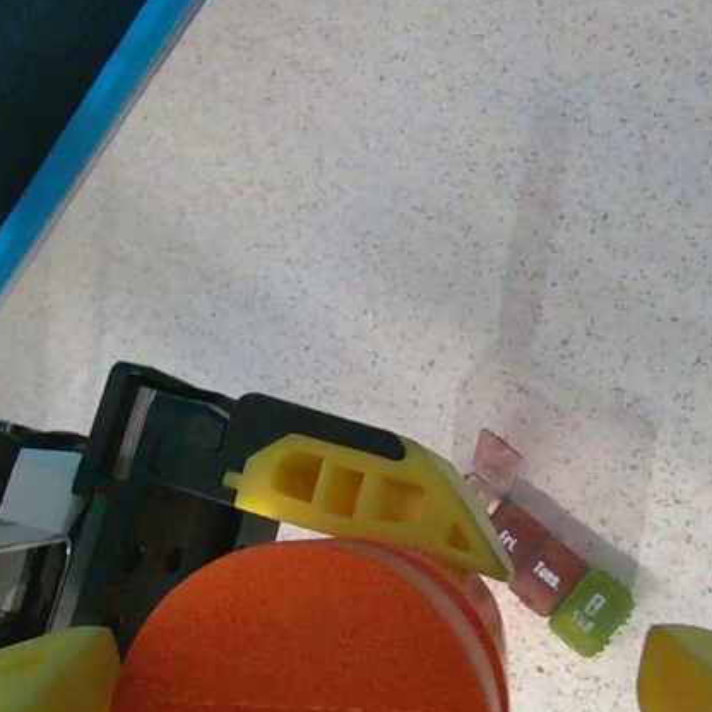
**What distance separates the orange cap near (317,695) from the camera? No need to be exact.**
0.08m

